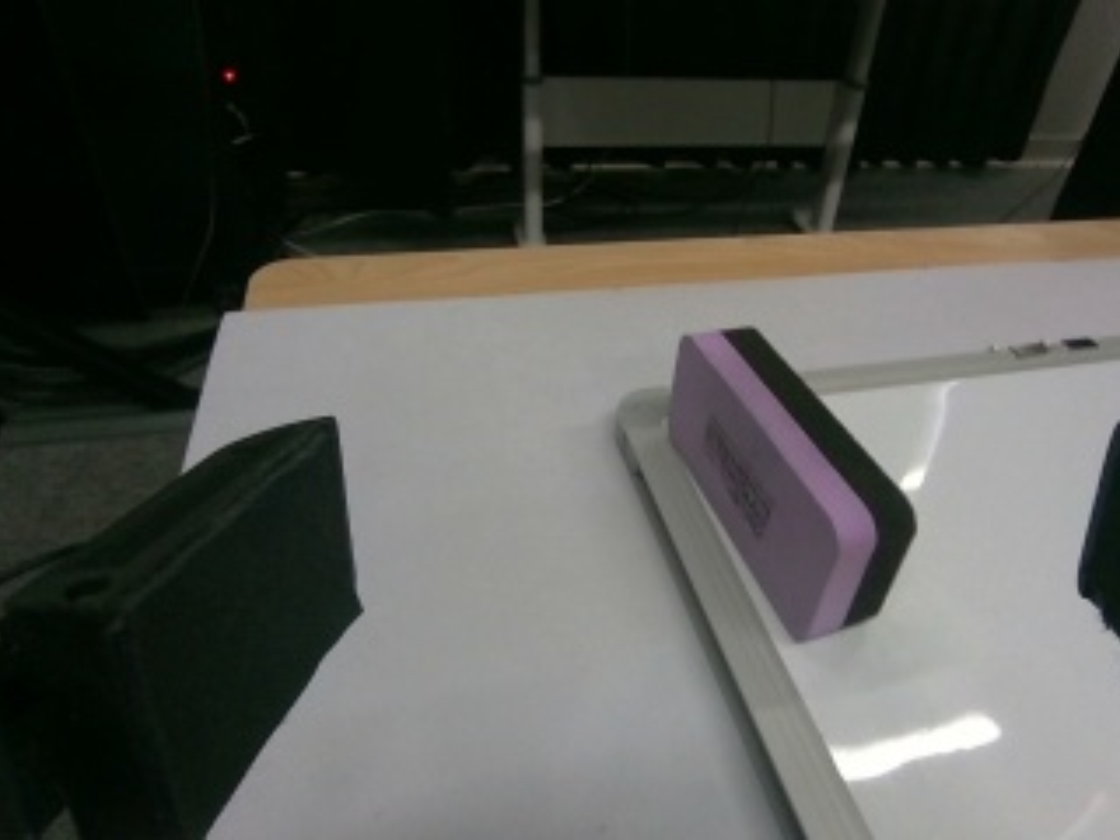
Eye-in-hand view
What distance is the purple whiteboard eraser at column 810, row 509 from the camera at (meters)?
0.215 meters, roughly.
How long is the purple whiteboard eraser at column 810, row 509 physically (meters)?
Around 0.109 meters long.
